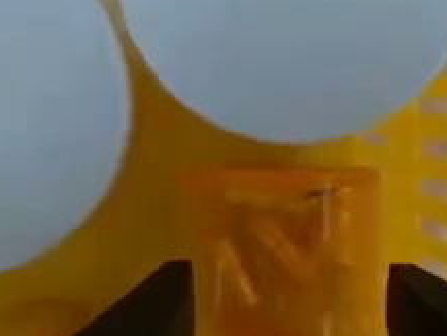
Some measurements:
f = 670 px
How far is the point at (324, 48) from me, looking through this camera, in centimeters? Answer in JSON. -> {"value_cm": 8.2}
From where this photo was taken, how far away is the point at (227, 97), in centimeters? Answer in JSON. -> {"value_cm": 8.2}
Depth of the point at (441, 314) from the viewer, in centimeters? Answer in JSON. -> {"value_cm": 8.4}
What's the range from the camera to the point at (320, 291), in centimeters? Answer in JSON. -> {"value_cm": 10.8}
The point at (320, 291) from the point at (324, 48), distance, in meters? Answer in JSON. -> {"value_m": 0.043}
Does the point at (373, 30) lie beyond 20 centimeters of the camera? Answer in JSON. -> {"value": false}
